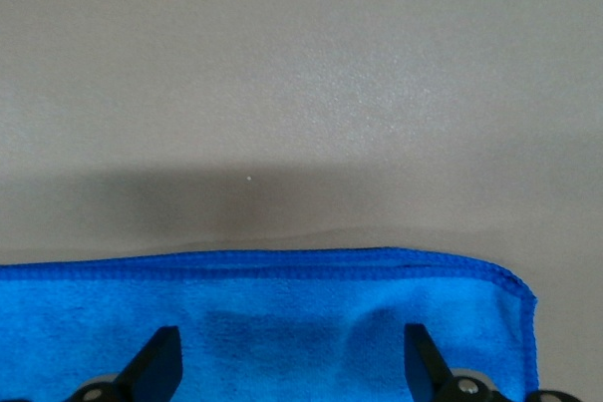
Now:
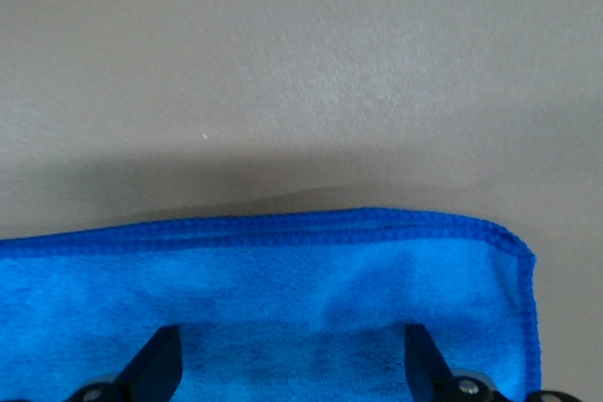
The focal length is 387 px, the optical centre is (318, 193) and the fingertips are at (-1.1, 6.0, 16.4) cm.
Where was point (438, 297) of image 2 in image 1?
[448, 330]
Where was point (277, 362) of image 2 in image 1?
[301, 383]
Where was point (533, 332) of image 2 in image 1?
[532, 365]
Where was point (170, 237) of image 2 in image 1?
[213, 267]
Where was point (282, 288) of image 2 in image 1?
[312, 317]
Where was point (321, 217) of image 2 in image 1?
[348, 255]
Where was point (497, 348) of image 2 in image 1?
[500, 378]
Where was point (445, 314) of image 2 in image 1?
[454, 345]
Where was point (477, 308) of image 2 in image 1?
[483, 341]
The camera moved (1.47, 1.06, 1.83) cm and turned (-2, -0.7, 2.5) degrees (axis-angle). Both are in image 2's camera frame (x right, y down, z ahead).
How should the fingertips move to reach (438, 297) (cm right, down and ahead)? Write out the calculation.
In image 1: (448, 330)
Lens distortion: small, but the point shifts too little to triangulate reliably
Estimated depth ≈ 15.2 cm
Right of the camera = (x - centre x) · depth / focal length = (438 - 318) · 15.2 / 387 = 4.7 cm
Down from the camera = (y - centre y) · depth / focal length = (297 - 193) · 15.2 / 387 = 4.1 cm
Offset = (right, down, depth) - fingertips = (4.7, 4.1, 15.2) - (-1.1, 6.0, 16.4) = (5.8, -1.9, -1.2) cm
Is that point where the fingertips would close? no
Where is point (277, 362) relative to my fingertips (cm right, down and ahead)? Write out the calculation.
In image 1: (301, 383)
Lens distortion: small
Corrected for the turn = (301, 383) rotated by (2, 0.7, -2.5) degrees = (314, 367)
Disparity in x = 314 - 277 = 37 px
Pixels from centre = 314 - 318 = -4 px
Depth = (focal length · move right - pixels from centre · move ahead) / disparity = (387 · 1.47 - (-4) · 1.83) / 37 = (568.89 - (-7.32)) / 37 = 576.21 / 37 = 15.6 cm
Right of the camera = (x - centre x) · depth / focal length = (277 - 318) · 15.6 / 387 = -1.7 cm
Down from the camera = (y - centre y) · depth / focal length = (362 - 193) · 15.6 / 387 = 6.8 cm
Offset = (right, down, depth) - fingertips = (-1.7, 6.8, 15.6) - (-1.1, 6.0, 16.4) = (-0.6, 0.8, -0.8) cm
Is that point where the fingertips would close? yes
